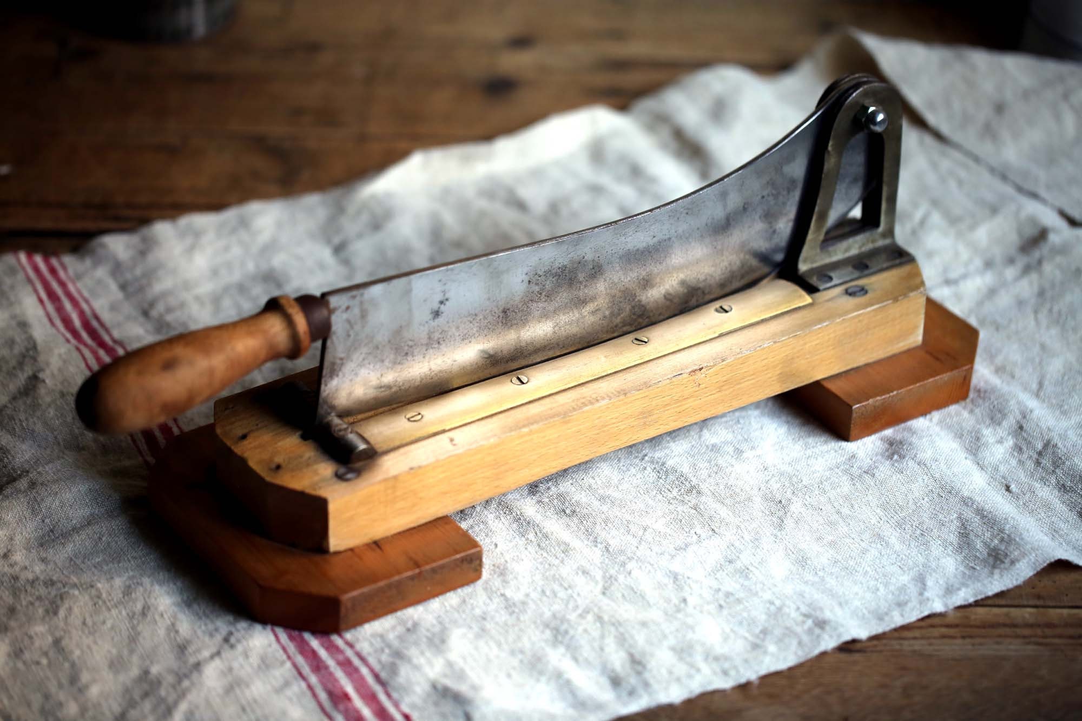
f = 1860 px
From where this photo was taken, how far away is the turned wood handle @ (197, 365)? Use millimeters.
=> about 769 mm
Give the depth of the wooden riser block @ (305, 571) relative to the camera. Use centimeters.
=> about 80.2 cm
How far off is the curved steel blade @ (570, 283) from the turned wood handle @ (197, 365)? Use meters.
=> about 0.186 m
